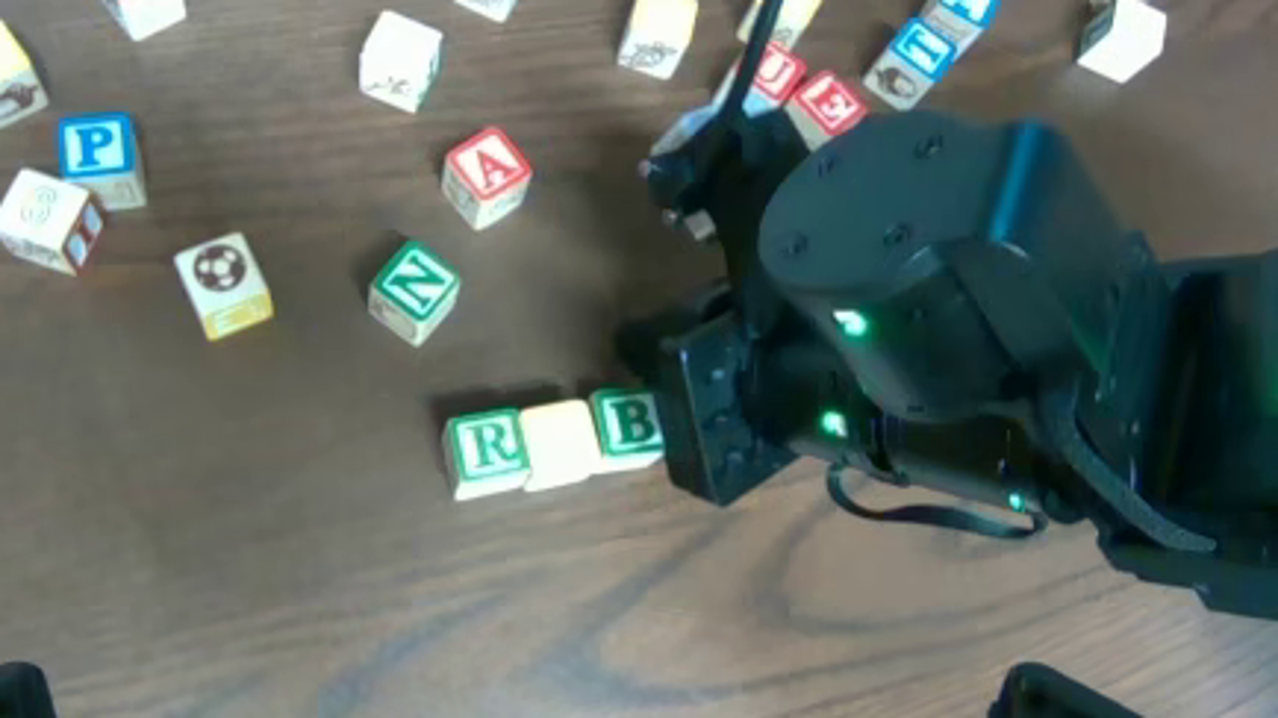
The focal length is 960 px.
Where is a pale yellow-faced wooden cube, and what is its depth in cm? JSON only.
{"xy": [555, 425], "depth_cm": 40.2}
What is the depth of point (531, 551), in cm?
41.6
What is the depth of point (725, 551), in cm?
43.1
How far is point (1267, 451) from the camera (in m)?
0.220
